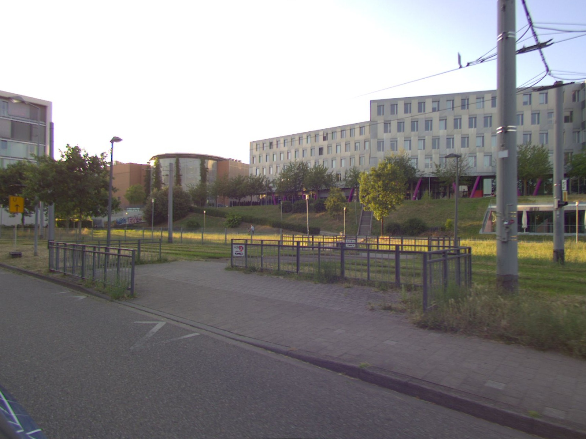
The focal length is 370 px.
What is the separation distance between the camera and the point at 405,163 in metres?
74.5

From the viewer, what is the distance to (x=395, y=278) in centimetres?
908

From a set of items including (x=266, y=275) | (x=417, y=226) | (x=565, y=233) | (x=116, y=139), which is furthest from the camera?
(x=417, y=226)

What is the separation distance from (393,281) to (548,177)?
67375 mm

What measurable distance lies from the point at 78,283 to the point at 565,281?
12.0 m

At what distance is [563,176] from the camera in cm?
6906

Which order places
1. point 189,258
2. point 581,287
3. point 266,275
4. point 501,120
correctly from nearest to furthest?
point 501,120, point 581,287, point 266,275, point 189,258

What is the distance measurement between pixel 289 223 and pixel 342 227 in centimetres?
1264

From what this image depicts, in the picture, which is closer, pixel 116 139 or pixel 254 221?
pixel 116 139

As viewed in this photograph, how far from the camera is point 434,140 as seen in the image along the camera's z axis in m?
73.6

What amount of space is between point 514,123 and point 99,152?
15.1 meters

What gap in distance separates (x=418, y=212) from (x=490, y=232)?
35.9 ft

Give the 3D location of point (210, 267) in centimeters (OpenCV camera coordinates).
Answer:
(-286, 161, 1269)

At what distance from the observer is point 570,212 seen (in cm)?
5129

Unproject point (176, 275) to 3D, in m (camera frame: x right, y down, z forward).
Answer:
(-3.39, 1.59, 10.66)

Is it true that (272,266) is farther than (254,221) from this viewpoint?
No

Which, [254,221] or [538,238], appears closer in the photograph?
[538,238]

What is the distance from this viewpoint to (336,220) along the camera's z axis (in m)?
66.7

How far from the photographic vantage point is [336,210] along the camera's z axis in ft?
211

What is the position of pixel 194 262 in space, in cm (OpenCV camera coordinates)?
(-387, 163, 1434)

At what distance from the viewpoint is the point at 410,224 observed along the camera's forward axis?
5286 cm

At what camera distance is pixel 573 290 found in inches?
282

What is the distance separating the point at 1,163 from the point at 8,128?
20.5 feet
